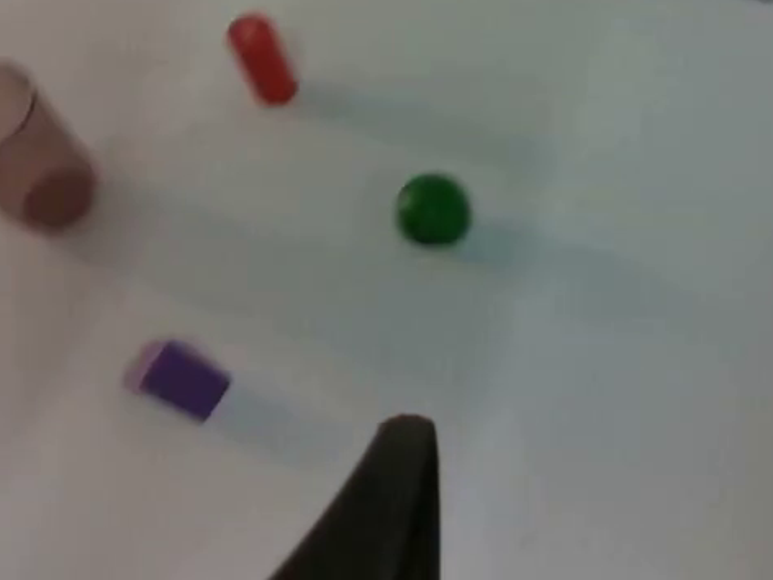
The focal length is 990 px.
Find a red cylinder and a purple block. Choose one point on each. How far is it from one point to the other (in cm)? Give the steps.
Red cylinder: pixel (251, 31), depth ≈ 61.0 cm
Purple block: pixel (182, 379), depth ≈ 54.3 cm
Gap across the image ≈ 20.2 cm
Depth gap = 61.0 - 54.3 = 6.7 cm
Distance = √(gap across the image² + depth gap²) = √(20.2² + 6.7²) = 21.3 cm
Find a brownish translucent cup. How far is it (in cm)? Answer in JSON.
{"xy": [22, 161], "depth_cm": 56.2}
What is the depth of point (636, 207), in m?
0.587
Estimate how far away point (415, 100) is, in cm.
65.1
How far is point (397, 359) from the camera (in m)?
0.550
